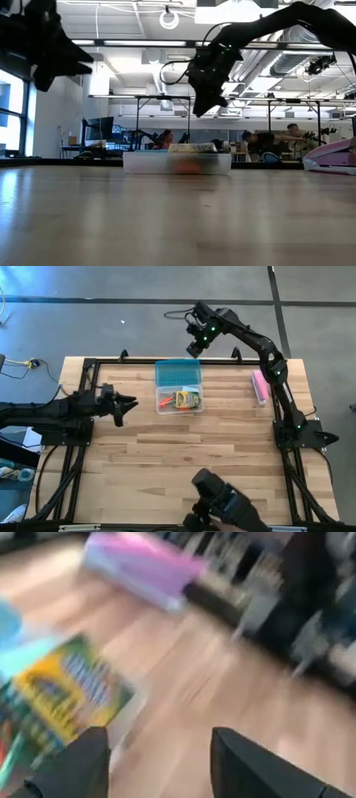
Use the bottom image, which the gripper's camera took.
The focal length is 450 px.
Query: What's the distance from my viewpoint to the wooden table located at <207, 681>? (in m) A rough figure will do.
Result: 0.55m
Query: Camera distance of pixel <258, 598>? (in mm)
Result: 733mm
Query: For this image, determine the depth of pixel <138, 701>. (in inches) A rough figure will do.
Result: 16in
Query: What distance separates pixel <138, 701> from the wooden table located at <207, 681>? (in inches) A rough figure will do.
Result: 7in
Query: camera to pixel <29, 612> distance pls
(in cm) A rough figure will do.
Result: 49cm
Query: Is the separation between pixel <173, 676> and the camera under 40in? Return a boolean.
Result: True
